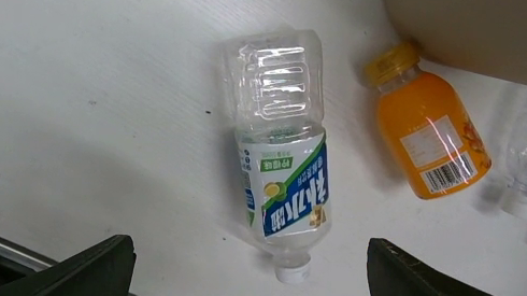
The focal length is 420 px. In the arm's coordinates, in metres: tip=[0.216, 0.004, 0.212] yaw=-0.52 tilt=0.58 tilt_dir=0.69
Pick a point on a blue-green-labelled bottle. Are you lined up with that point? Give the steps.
Blue-green-labelled bottle: pixel (276, 168)
Spot straight below the gripper: (201, 133)
Error right in the image ≈ 0.046 m
Error up in the image ≈ -0.014 m
Image right, in the arm's axes = (cos(yaw), sin(yaw)) = (cos(-0.52), sin(-0.52)) = (0.868, -0.497)
Image up, in the arm's axes = (-sin(yaw), cos(yaw)) = (0.497, 0.868)
Move = error right · image right + error up · image up = 0.046 · (0.868, -0.497) + (-0.014) · (0.497, 0.868) = (0.033, -0.035) m
Target = tip + move = (0.216, 0.004) + (0.033, -0.035) = (0.249, -0.031) m
Length of the move = √(0.033² + (-0.035)²) = 0.048 m
Lined up (within 0.02 m)? 0.048 ≥ 0.02, so no
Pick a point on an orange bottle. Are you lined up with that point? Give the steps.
Orange bottle: pixel (424, 130)
Spot straight below the gripper: (201, 133)
Error right in the image ≈ 0.157 m
Error up in the image ≈ 0.007 m
Image right, in the arm's axes = (cos(yaw), sin(yaw)) = (cos(-0.52), sin(-0.52)) = (0.868, -0.497)
Image up, in the arm's axes = (-sin(yaw), cos(yaw)) = (0.497, 0.868)
Move = error right · image right + error up · image up = 0.157 · (0.868, -0.497) + 0.007 · (0.497, 0.868) = (0.140, -0.072) m
Target = tip + move = (0.216, 0.004) + (0.140, -0.072) = (0.356, -0.068) m
Length of the move = √(0.140² + (-0.072)²) = 0.157 m
Lined up (within 0.02 m)? 0.157 ≥ 0.02, so no
